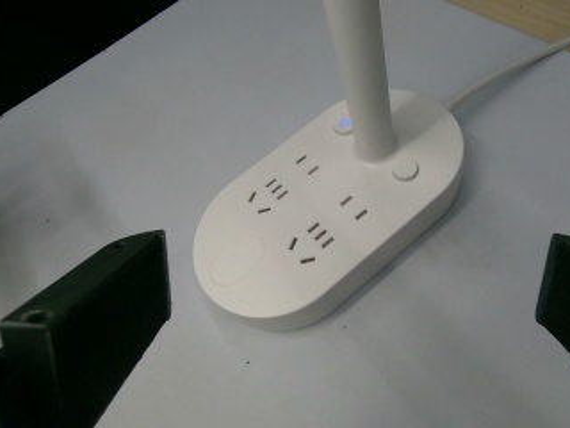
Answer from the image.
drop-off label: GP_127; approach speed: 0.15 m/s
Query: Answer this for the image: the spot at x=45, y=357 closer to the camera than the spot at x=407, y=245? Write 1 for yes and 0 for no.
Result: 1
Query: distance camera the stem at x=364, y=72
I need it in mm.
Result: 172 mm
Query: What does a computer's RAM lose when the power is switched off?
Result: The data stored in it
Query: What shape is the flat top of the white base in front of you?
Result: It is a long oval with straight sides and rounded ends.
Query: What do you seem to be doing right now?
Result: I seem to be reaching with an open gripper toward a white unit with power sockets, perhaps to press a button or plug something in.
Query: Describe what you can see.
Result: A white base with socket slots, two round buttons and an upright post sits on a pale surface, with dark gripper jaws at the left and right edges.
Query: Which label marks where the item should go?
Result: The item should go to the spot labelled GP_127.
